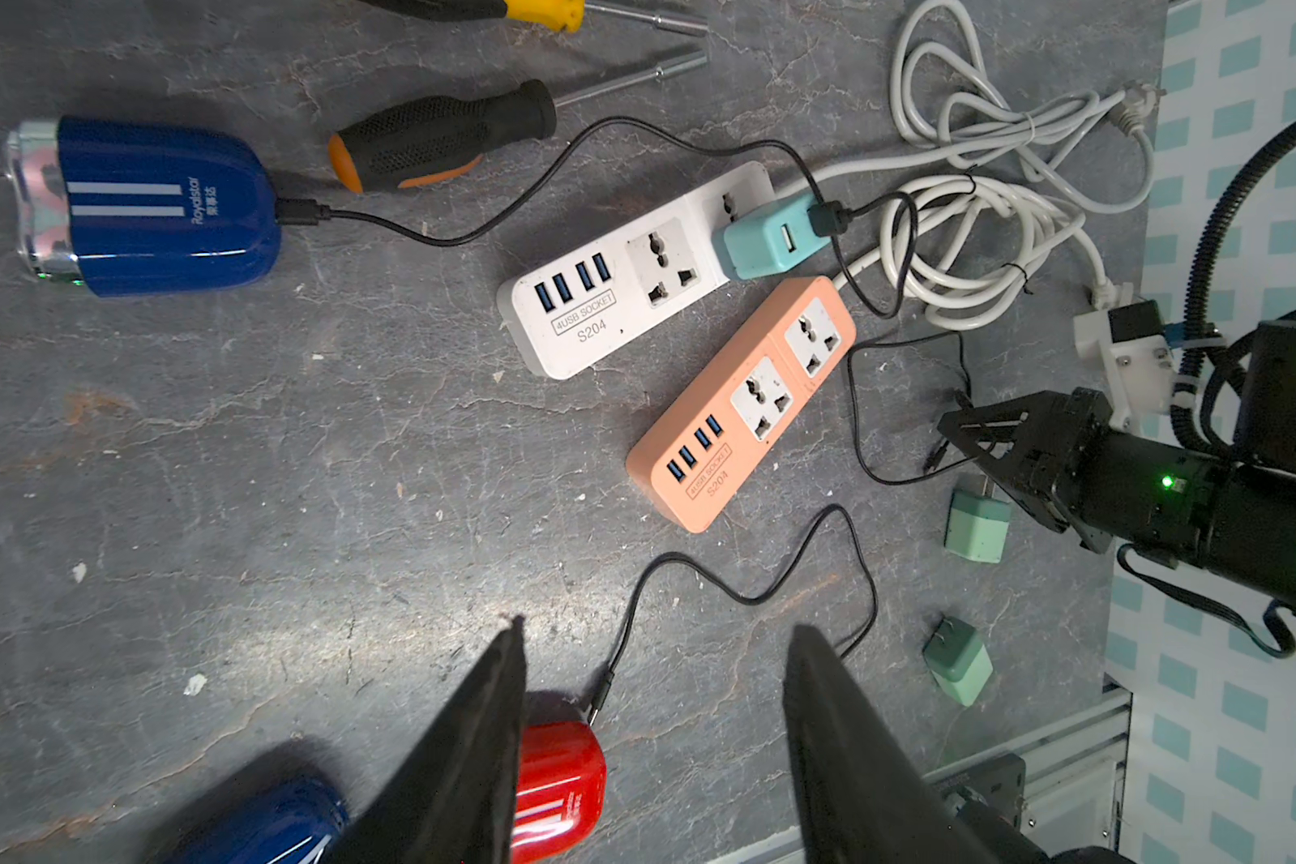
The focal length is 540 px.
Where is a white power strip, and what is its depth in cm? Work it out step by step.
Position in the image: (600, 294)
Edges: (625, 224), (670, 316)
Apparent size = √((670 − 625)² + (316 − 224)²) = 102 px
True size ≈ 4.8 cm
Distance = focal length × true size ÷ apparent size = 540 × 4.8 ÷ 102 = 25.4 cm
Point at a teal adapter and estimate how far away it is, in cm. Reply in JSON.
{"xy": [772, 237], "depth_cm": 24.9}
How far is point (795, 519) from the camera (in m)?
0.361
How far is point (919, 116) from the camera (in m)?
0.385
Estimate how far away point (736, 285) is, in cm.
33.2
